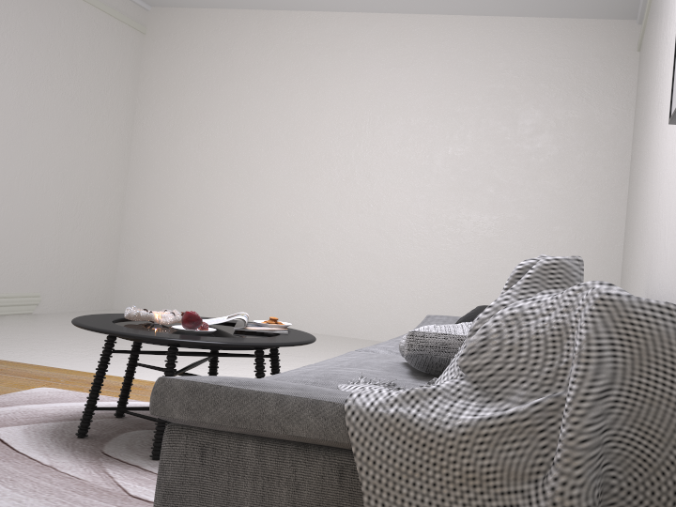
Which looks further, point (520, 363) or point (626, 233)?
point (626, 233)

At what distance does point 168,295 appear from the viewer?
872cm

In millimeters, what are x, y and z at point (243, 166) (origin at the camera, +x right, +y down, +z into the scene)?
(-956, -886, 8518)

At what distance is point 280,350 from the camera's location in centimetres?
660

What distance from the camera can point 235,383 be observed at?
1737 mm

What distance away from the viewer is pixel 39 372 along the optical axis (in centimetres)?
461

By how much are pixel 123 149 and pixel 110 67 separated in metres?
0.87

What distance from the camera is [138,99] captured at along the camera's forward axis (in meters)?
8.89

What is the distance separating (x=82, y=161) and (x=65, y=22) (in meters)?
1.31

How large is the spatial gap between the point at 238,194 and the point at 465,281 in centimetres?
248

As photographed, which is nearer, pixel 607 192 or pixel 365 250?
pixel 607 192

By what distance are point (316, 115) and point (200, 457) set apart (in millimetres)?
6781

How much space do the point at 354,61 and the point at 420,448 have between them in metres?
7.01

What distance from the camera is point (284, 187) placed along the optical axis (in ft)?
27.5

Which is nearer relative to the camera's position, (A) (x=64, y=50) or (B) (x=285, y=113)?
(A) (x=64, y=50)

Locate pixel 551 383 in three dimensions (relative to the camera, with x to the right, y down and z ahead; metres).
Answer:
(0.41, 0.25, 1.57)

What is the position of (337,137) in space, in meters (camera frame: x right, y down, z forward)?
(0.00, -1.15, 8.24)

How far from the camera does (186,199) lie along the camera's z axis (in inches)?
342

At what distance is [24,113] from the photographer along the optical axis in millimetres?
7257

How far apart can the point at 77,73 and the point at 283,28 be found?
6.70 ft

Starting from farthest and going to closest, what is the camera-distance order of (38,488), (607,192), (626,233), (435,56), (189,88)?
(189,88) > (435,56) > (607,192) > (626,233) > (38,488)

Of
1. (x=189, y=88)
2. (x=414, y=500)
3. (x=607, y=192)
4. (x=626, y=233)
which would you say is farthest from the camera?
(x=189, y=88)

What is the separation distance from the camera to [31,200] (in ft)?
24.5
